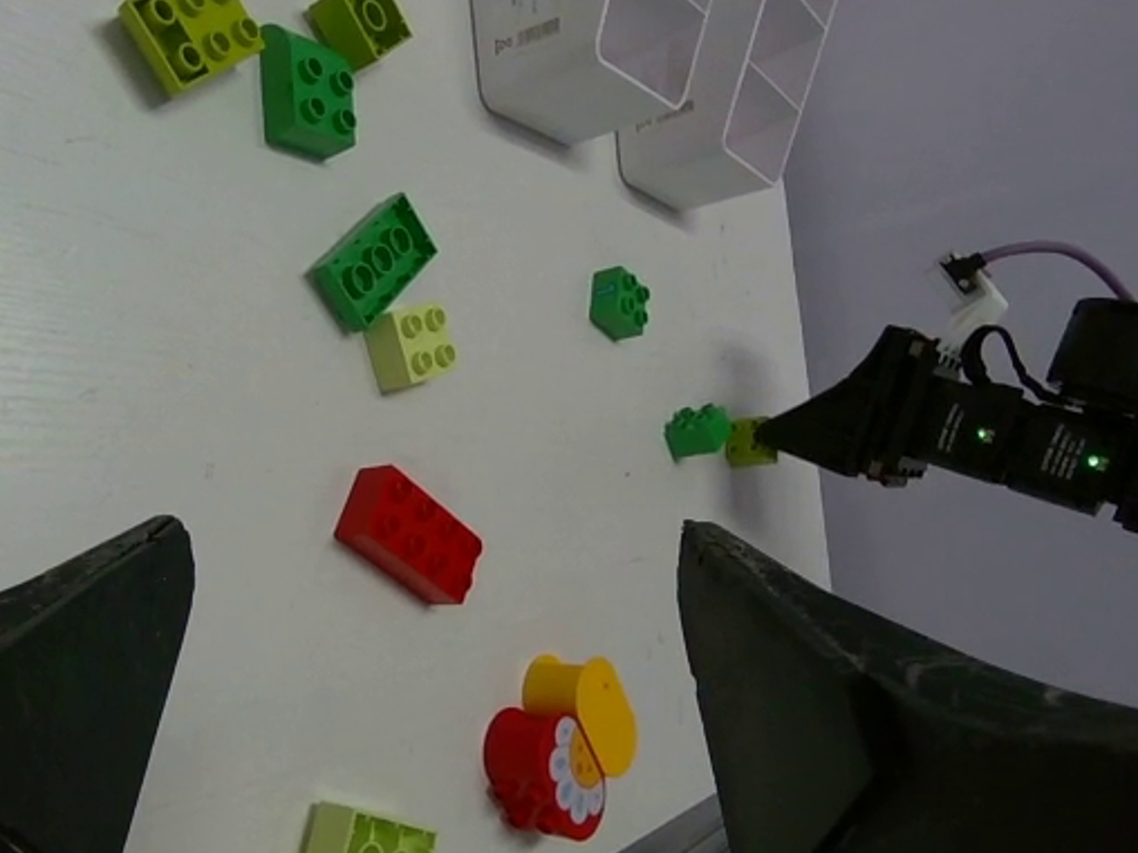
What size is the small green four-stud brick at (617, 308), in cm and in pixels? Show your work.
Physical size ≈ 4.2 cm
Opposite edges: (615, 339), (622, 268)
Size in pixels = √((622 - 615)² + (339 - 268)²) = 71 px
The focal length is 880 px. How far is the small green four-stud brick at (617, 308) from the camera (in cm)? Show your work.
Distance = focal length × physical size / size in pixels = 880 × 4.2 / 71 = 52.1 cm
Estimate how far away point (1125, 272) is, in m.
0.71
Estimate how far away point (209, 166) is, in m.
0.32
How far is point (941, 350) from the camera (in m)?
0.55
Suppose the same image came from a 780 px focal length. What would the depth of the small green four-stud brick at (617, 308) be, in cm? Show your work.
Distance = focal length × physical size / size in pixels = 780 × 4.2 / 71 = 46.1 cm
